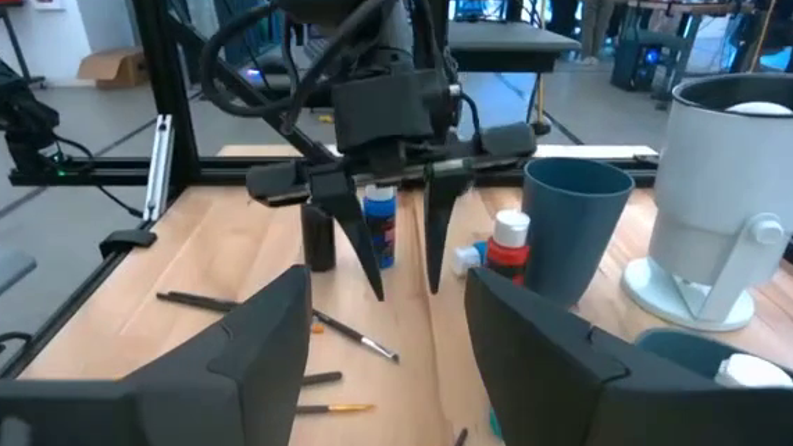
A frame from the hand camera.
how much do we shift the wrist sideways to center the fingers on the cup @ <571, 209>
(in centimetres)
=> Around 16.0 cm to the right.
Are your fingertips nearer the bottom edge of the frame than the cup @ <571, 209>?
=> Yes.
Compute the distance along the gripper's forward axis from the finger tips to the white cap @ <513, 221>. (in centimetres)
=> Looks like 24.3 cm.
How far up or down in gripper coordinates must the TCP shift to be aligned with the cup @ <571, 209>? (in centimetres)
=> In the gripper's frame, the vertical correction needed to align with the cup @ <571, 209> is 5.1 cm down.
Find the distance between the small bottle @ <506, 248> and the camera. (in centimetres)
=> The small bottle @ <506, 248> sits about 36.6 cm away.
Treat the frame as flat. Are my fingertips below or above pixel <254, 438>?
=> The fingertips appear above pixel <254, 438> in the frame.
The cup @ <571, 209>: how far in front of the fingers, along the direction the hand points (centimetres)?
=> It's 23.9 cm.
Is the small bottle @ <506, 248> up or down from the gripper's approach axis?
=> For pointing at the small bottle @ <506, 248>, the required vertical shift in the end effector's frame is down.
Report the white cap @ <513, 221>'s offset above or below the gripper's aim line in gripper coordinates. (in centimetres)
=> The TCP, moving up or down in the gripper frame to center on the white cap @ <513, 221>, needs to go 6.2 cm down.
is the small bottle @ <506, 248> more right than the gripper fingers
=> Yes
